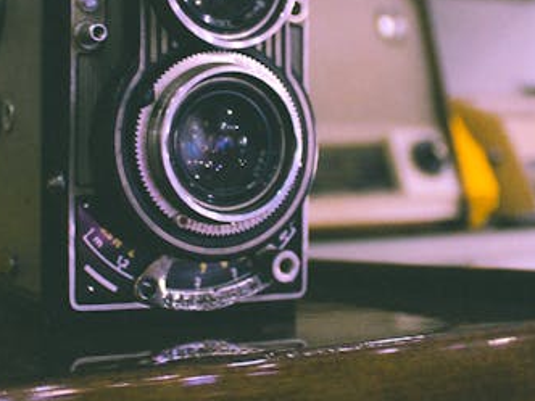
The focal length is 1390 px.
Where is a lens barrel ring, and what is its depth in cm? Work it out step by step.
Location: (219, 148)
Opposite edges: (182, 242), (252, 57)
Apparent size = √((252 − 182)² + (242 − 57)²) = 198 px
Physical size ≈ 5.4 cm
Depth = focal length × physical size / apparent size = 1390 × 5.4 / 198 = 37.9 cm
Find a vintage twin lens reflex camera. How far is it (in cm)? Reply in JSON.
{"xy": [142, 86], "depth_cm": 37.4}
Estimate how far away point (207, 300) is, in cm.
38.7
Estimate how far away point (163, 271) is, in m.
0.38
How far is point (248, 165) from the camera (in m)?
0.39
